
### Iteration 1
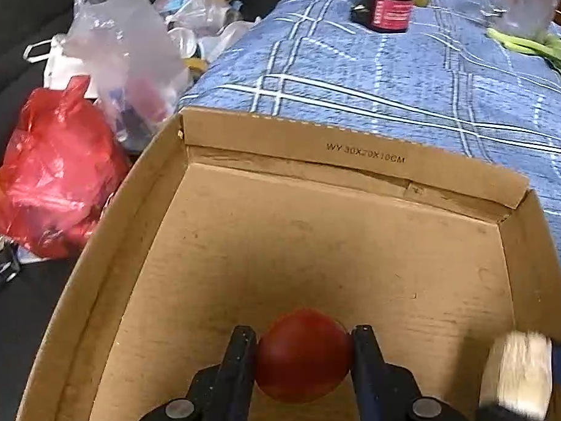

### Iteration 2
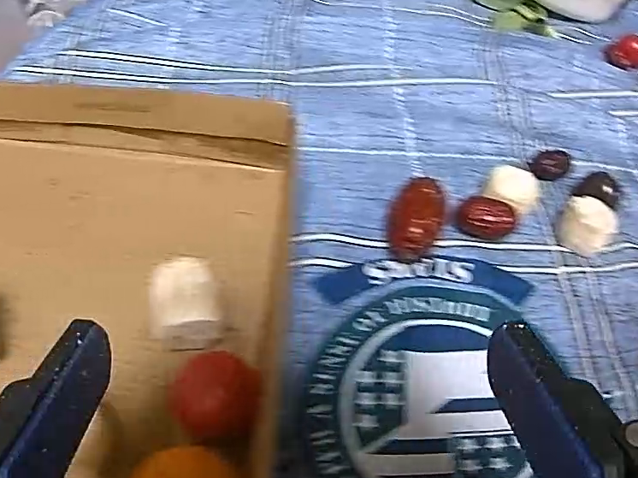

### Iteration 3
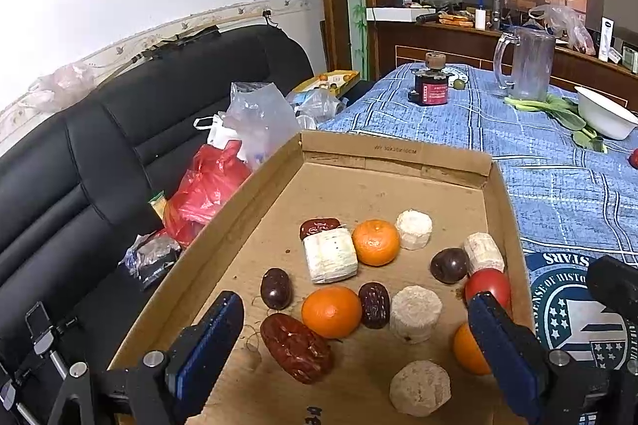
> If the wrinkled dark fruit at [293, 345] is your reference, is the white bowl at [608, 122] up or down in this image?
up
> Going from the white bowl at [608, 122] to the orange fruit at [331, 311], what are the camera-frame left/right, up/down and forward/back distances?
left 442 mm / down 201 mm / back 216 mm
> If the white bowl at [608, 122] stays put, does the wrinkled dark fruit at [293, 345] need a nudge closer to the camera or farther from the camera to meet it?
farther
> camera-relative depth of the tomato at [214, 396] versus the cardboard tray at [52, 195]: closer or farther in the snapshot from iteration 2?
closer
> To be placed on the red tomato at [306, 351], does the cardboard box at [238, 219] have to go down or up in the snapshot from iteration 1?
down
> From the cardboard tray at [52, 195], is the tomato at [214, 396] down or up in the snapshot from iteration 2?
down
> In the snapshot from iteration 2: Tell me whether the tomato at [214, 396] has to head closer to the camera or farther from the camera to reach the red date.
farther
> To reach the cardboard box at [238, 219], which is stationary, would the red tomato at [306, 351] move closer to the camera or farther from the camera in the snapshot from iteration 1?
farther
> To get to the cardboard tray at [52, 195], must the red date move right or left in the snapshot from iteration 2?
left
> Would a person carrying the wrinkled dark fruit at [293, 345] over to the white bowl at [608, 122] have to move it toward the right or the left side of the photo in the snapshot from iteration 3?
right
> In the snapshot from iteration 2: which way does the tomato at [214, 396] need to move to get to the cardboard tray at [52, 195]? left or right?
left
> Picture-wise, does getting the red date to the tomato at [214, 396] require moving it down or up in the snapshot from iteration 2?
down
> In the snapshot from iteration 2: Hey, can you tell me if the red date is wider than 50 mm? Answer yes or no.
no
